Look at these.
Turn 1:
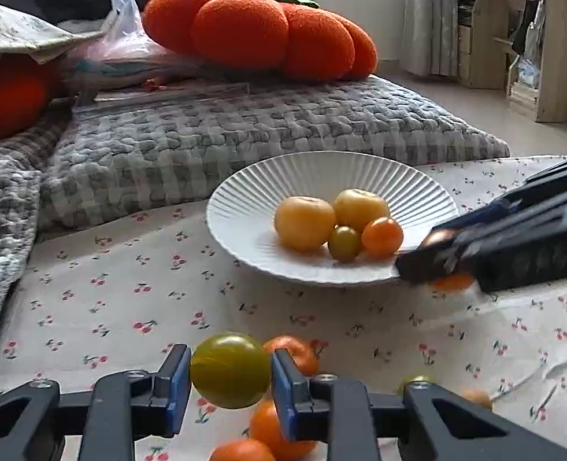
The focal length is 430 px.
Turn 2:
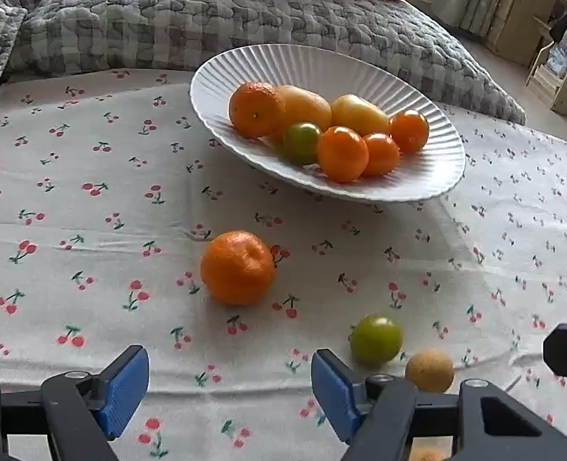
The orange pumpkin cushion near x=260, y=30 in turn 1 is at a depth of 51.2 centimetres.
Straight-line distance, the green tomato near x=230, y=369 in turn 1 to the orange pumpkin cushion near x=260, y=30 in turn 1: 48.1 centimetres.
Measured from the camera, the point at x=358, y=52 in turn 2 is 42.1 centimetres away.
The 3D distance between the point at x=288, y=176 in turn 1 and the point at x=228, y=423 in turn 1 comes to 25.8 centimetres.
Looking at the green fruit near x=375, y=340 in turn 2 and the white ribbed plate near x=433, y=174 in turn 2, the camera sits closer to the green fruit.
